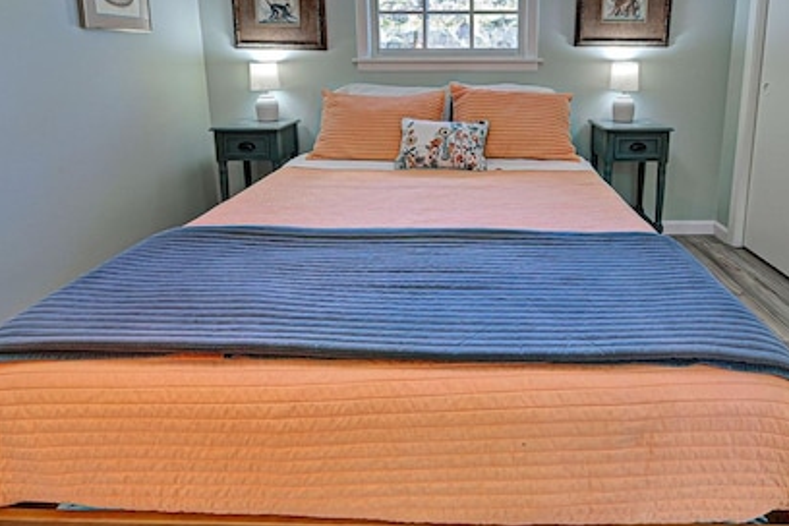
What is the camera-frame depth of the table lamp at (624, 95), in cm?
426.2
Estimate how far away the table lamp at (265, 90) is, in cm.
430.9
